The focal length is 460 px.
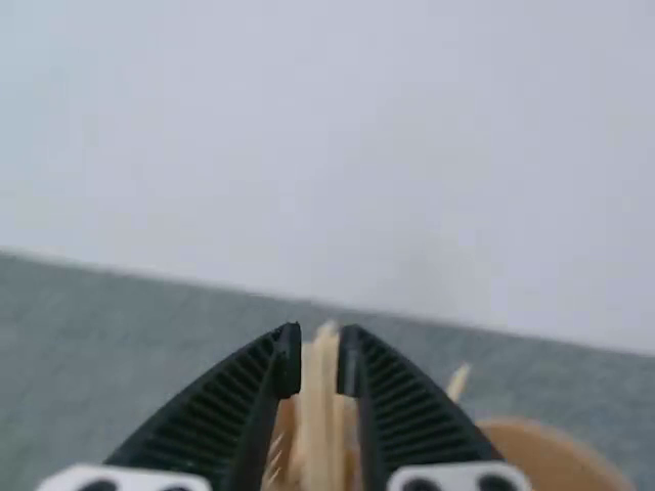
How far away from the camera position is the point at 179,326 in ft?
1.446

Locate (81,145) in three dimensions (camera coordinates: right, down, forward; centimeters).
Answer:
(-25.3, -9.9, 45.7)

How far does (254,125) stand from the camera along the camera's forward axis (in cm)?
43.9

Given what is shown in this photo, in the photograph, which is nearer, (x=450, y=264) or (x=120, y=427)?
(x=120, y=427)

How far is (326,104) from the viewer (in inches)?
16.70

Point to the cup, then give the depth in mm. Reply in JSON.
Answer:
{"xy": [537, 450], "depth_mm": 200}

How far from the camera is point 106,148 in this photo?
45.8cm

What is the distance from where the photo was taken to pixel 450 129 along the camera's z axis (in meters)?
0.433

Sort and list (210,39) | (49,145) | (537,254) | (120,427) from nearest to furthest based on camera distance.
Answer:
(120,427), (210,39), (49,145), (537,254)

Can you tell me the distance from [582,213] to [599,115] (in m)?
0.104

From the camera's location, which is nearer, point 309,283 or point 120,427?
point 120,427

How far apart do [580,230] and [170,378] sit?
0.428m

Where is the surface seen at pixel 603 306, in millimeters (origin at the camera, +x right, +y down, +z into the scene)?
(313, 71, 546)

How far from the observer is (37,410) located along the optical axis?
1.106 ft

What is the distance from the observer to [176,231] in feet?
1.675

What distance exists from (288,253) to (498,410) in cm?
26.7

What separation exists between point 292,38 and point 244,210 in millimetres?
181

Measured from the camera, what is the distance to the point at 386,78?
40.8cm
